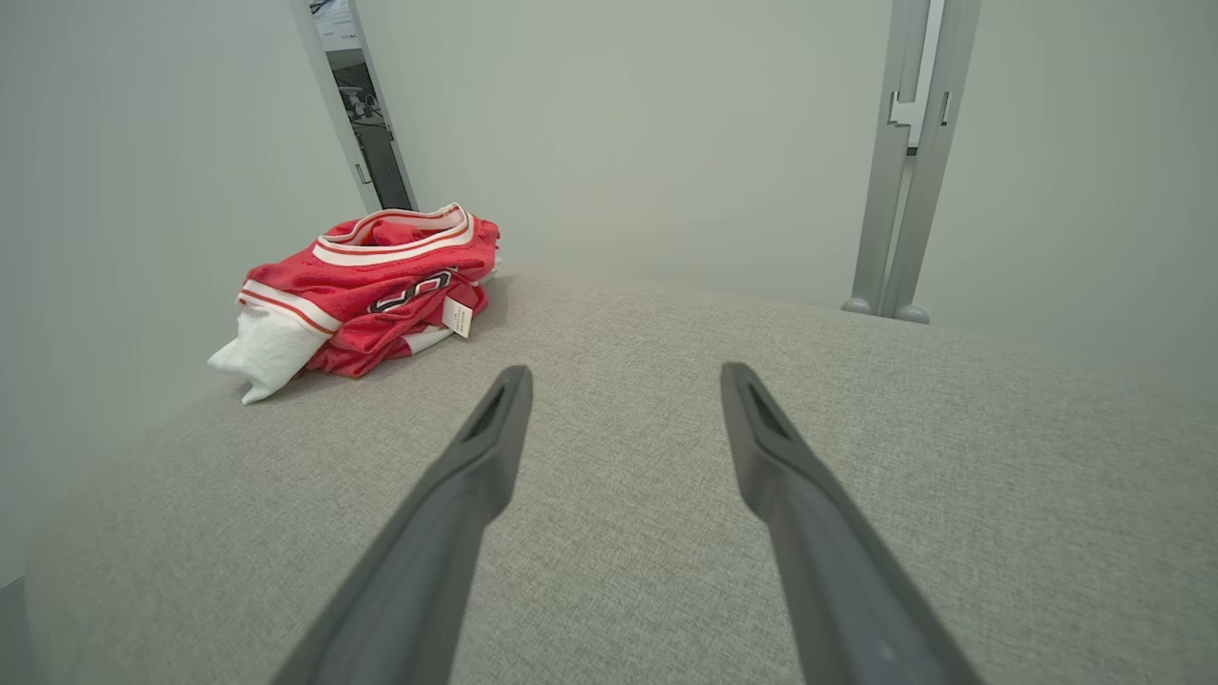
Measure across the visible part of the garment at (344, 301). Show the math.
Real size ≈ 26.4 cm
Edge pixels: (213, 355), (496, 241)
Apparent size = √((496 - 213)² + (355 - 241)²) = 305 px
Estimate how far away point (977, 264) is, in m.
0.558
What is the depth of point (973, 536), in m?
0.196
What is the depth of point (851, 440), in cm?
25.3
